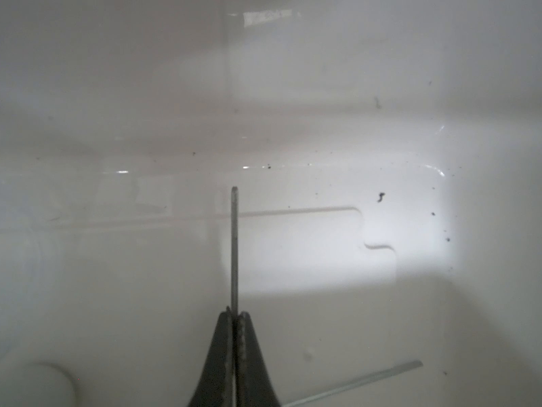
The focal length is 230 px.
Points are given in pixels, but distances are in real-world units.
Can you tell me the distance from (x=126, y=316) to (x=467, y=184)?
175 mm

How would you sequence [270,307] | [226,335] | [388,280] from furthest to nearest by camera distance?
[388,280] > [270,307] > [226,335]

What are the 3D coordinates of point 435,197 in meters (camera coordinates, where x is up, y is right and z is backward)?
(0.004, 0.086, -0.136)

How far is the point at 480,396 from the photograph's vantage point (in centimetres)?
14.0

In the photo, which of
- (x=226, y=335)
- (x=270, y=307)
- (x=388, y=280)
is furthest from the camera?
(x=388, y=280)

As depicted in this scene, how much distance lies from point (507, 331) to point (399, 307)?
0.042m

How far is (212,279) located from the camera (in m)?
0.102

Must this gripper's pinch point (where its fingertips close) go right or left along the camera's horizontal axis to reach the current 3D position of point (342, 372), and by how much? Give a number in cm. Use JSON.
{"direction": "right", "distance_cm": 5.1}

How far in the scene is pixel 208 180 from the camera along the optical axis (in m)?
0.097

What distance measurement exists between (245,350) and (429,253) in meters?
0.116

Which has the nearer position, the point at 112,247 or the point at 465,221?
the point at 112,247

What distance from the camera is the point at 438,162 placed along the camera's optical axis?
0.131 meters

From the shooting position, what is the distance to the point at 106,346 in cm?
8.9

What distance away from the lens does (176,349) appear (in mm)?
99

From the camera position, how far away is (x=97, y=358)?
8.8 cm

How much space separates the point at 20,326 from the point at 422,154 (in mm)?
195

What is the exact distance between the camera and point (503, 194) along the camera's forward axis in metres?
0.125

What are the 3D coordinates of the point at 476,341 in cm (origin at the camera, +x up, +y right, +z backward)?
(-6.6, 10.5, -13.9)

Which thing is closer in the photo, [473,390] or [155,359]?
[155,359]

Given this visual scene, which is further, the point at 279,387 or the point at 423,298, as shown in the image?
the point at 423,298

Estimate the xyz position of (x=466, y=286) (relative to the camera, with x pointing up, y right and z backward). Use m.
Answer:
(-0.041, 0.101, -0.139)

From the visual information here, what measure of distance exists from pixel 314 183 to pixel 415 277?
0.256 feet

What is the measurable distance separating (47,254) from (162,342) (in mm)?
59

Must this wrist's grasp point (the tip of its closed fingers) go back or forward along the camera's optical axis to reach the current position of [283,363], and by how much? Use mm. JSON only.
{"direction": "forward", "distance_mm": 23}

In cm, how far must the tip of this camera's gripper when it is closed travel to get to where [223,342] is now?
2.2

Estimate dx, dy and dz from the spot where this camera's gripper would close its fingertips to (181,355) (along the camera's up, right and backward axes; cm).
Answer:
(-1.6, -2.5, -0.6)

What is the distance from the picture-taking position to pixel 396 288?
0.135 meters
